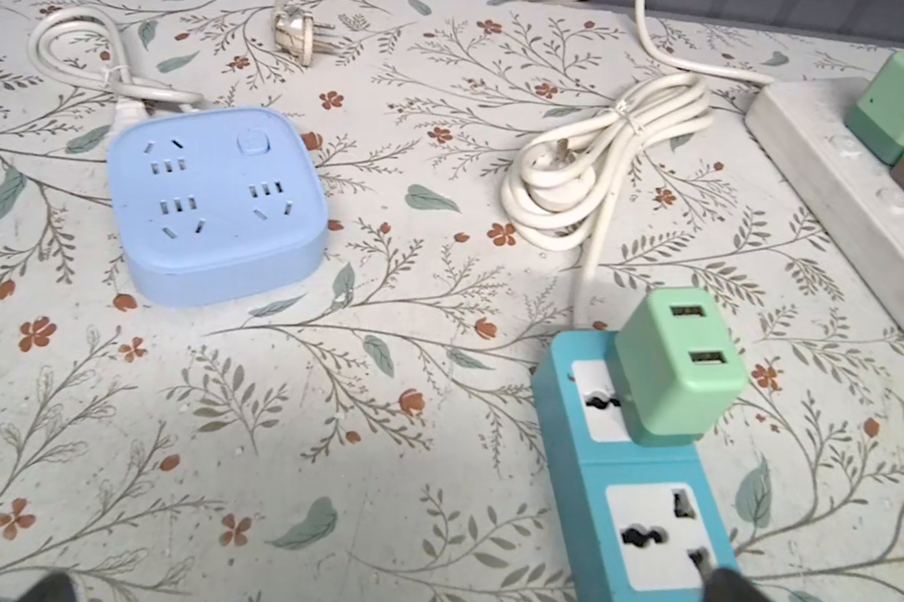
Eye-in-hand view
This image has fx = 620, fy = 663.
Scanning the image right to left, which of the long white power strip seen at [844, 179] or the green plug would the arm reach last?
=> the green plug
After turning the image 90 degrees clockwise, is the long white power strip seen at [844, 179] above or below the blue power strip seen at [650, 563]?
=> below
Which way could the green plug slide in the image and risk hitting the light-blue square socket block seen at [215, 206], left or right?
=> left
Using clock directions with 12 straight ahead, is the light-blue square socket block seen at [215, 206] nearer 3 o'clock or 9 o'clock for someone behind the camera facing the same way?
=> 9 o'clock
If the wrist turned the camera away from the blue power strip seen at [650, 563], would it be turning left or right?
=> left
